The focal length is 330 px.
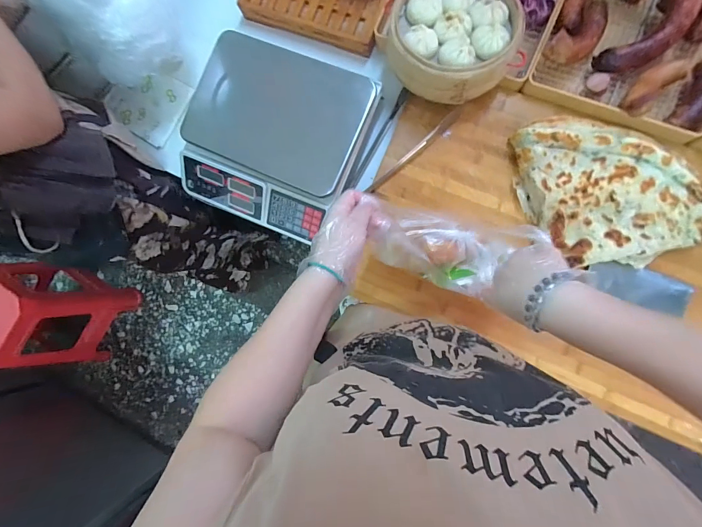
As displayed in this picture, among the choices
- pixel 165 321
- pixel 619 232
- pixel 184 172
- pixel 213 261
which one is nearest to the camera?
pixel 619 232

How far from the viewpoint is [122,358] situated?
153.9 centimetres

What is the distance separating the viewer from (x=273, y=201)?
0.643m

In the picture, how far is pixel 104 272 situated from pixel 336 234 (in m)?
1.485

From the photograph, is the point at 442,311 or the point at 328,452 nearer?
the point at 328,452

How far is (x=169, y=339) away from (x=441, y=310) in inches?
53.82

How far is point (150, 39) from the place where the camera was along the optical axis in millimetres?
575

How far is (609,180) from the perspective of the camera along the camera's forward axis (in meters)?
0.566

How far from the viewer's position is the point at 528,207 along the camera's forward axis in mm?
610

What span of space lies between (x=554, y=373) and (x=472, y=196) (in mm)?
350

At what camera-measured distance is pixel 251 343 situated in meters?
0.348

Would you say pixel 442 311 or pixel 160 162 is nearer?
pixel 442 311

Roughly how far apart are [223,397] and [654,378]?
38.9 cm

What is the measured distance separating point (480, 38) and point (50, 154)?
2.321ft

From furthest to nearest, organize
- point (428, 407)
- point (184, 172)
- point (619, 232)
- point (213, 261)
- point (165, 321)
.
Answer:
point (165, 321) → point (213, 261) → point (184, 172) → point (619, 232) → point (428, 407)

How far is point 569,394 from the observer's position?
25.1 cm

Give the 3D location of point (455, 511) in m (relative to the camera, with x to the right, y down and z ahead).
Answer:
(0.054, 0.127, 0.171)

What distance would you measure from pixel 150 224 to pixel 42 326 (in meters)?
0.940

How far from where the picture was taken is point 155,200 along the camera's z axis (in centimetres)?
70.2

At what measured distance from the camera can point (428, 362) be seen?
1.095 ft

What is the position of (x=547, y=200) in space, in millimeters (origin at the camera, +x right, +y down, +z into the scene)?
(339, -110, 576)

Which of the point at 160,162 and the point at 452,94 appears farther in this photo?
the point at 160,162

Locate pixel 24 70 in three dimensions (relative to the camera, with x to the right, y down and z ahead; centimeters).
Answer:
(-47.3, -28.0, 48.4)
